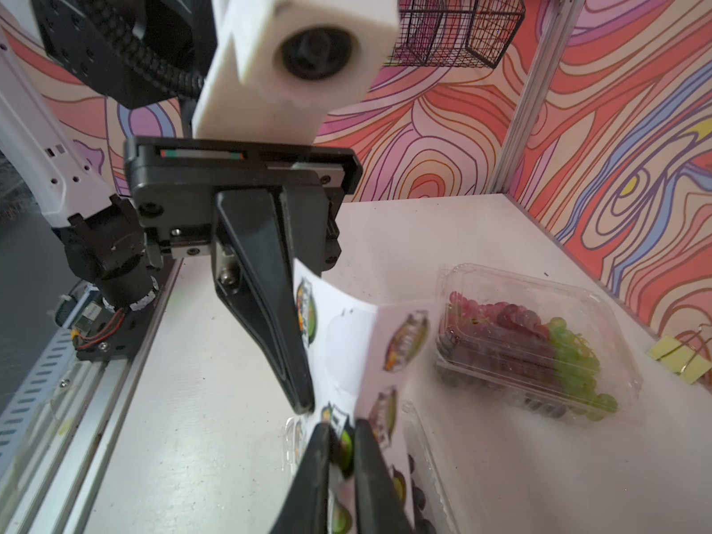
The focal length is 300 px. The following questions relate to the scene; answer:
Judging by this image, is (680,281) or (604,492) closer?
(604,492)

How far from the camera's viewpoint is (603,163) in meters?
0.556

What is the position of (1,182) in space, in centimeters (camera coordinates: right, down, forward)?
(-67.3, -14.9, 53.9)

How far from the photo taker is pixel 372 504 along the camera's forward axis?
0.063 metres

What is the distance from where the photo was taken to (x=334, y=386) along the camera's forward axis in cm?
8.9

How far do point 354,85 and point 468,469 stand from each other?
353 millimetres

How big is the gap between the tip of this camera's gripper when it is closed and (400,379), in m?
0.027

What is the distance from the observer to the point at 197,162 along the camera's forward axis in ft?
0.375

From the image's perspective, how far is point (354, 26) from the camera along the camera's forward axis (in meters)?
0.067

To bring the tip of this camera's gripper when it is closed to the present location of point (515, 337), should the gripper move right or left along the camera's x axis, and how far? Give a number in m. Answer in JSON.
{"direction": "right", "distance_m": 0.191}

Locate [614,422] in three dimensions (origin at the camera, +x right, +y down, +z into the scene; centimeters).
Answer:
(30.0, 16.9, 36.0)

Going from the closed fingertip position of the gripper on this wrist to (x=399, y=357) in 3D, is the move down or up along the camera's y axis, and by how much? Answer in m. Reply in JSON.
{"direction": "up", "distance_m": 0.027}

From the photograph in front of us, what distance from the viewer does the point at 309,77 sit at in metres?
0.078

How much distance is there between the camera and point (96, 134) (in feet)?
1.898

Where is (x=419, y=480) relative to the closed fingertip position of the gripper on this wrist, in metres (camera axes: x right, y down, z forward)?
(0.066, 0.148, 0.205)

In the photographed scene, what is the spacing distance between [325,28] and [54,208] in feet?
1.331

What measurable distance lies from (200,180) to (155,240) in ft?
0.178

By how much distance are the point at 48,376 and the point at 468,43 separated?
2.593 ft

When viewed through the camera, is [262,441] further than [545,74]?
No

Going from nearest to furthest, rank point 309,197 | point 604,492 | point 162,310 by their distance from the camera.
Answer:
point 309,197 < point 604,492 < point 162,310

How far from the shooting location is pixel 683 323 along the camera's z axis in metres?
0.452

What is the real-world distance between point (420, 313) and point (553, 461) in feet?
1.169

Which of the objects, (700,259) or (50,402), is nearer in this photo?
(50,402)

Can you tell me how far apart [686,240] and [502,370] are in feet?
1.161

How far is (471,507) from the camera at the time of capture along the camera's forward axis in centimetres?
29.0

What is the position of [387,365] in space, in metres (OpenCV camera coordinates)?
(0.008, 0.025, 0.082)

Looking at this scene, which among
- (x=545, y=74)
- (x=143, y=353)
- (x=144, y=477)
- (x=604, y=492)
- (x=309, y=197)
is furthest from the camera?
(x=545, y=74)
